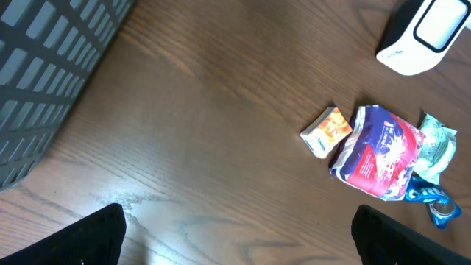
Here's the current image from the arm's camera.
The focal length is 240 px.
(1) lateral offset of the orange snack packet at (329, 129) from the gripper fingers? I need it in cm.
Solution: right: 14.8
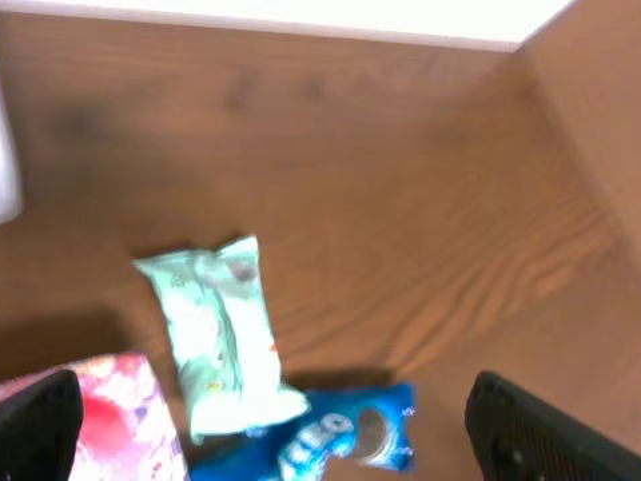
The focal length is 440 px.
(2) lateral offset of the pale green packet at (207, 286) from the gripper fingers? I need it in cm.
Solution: left: 3.6
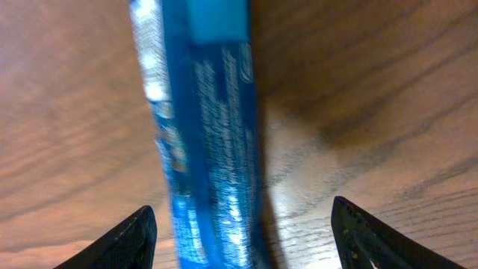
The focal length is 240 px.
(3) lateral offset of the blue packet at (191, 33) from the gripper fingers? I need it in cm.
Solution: left: 1.6
